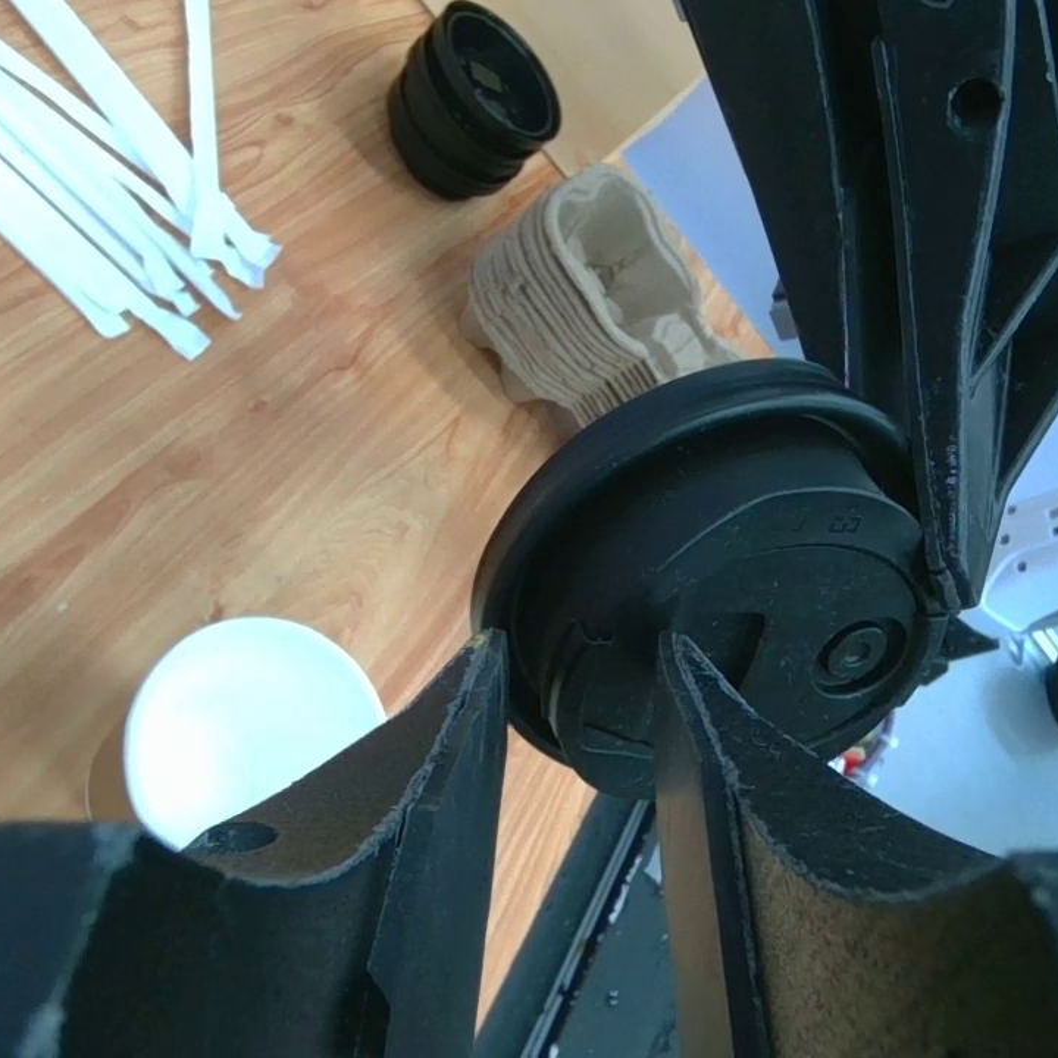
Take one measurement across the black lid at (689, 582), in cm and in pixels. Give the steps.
Physical span ~ 7.3 cm
Endpoints: (490, 628), (920, 529)
Span in the image = sqrt((920 - 490)**2 + (628 - 529)**2) = 441 px
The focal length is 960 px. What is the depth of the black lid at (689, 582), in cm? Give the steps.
Depth = focal length * physical span / span in the image = 960 * 7.3 / 441 = 15.9 cm
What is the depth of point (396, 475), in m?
0.494
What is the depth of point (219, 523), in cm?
42.0
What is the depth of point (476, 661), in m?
0.129
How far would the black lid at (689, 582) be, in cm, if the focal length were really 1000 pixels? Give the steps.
Depth = focal length * physical span / span in the image = 1000 * 7.3 / 441 = 16.6 cm
